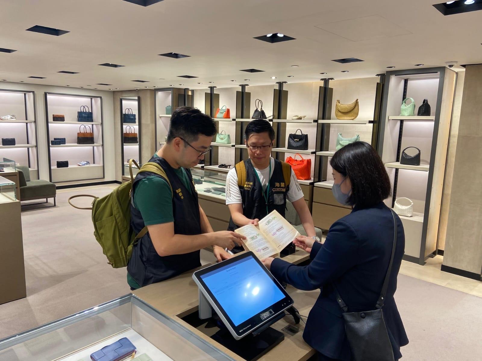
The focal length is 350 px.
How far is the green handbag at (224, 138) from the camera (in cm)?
717.2
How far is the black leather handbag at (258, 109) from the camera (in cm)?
636.3
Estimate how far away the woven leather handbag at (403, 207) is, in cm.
473.4
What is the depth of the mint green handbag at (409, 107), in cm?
463.3
